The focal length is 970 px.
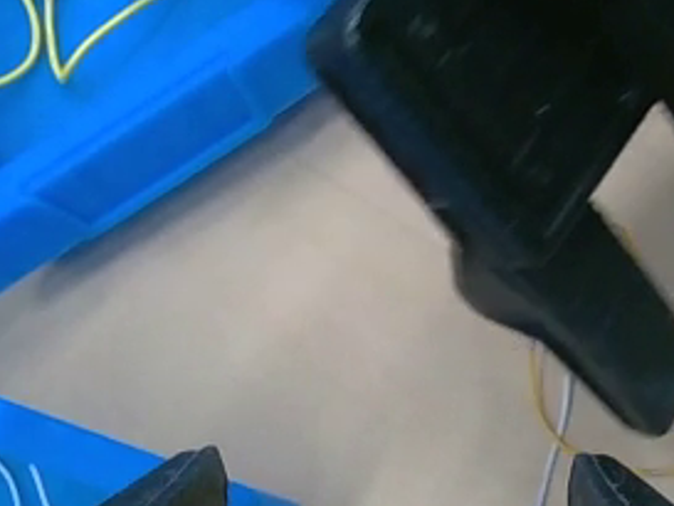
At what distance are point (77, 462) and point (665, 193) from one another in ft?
0.602

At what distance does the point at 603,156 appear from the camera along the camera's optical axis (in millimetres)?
154

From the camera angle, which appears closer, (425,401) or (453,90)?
(453,90)

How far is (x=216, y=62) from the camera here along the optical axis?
293 mm

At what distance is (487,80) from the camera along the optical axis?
143mm

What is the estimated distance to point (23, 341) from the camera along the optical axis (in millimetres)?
346

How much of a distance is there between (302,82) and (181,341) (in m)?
0.093

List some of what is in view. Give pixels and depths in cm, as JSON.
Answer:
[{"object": "divided bin", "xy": [80, 178], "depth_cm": 30.3}]

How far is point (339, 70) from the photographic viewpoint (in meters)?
0.136

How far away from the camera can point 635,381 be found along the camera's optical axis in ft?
0.561

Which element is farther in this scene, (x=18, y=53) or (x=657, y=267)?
(x=18, y=53)

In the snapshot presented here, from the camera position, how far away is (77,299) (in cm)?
34.5

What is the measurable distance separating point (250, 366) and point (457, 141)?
185 millimetres

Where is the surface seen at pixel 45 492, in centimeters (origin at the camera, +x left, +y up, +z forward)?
(9.3, -7.7, 31.4)

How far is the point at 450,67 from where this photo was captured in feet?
0.458

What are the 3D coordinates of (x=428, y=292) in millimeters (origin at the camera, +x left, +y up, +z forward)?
(-29, -13, 301)

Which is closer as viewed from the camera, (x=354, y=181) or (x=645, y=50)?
(x=645, y=50)

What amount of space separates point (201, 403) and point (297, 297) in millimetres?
46
